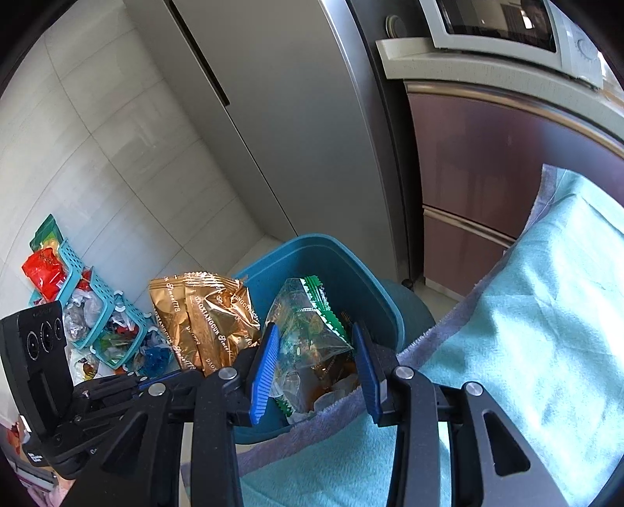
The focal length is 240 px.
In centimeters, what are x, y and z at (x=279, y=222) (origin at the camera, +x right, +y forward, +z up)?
(-15.5, 107.6, 22.1)

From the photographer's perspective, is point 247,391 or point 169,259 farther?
point 169,259

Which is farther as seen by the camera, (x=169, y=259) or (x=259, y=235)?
(x=259, y=235)

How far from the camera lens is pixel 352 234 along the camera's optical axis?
728 millimetres

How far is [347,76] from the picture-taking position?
307 mm

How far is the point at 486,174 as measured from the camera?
0.35m

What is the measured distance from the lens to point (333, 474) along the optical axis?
84 millimetres

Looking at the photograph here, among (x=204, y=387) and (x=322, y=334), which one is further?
(x=322, y=334)

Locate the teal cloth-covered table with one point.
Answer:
[546,312]

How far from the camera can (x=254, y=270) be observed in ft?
0.90

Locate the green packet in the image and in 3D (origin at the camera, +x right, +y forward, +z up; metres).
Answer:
(312, 324), at (-0.001, 0.120, -0.027)

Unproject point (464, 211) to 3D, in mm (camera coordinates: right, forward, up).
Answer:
(350, 465, 136)

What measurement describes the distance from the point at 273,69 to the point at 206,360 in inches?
21.56

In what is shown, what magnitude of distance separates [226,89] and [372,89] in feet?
1.47

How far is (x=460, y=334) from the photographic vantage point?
0.365 ft

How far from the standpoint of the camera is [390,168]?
1.544 ft

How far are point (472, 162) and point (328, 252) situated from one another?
364 millimetres

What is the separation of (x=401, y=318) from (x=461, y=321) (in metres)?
0.06

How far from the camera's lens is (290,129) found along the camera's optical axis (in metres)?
0.52
